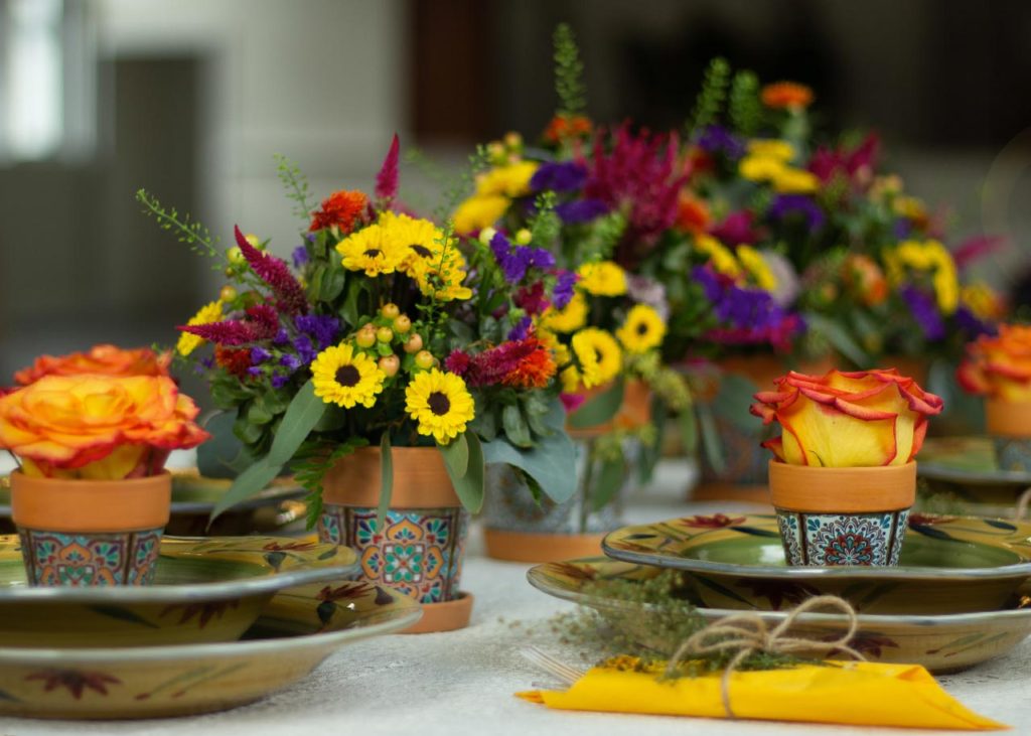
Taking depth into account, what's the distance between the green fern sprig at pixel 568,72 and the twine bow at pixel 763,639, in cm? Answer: around 66.2cm
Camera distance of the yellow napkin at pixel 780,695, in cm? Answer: around 110.5cm
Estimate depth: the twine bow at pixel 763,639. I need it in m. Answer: around 1.131m
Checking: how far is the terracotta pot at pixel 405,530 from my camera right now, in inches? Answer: around 52.8in
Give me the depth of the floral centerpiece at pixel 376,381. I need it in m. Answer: around 1.286m
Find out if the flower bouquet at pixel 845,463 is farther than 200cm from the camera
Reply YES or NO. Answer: NO
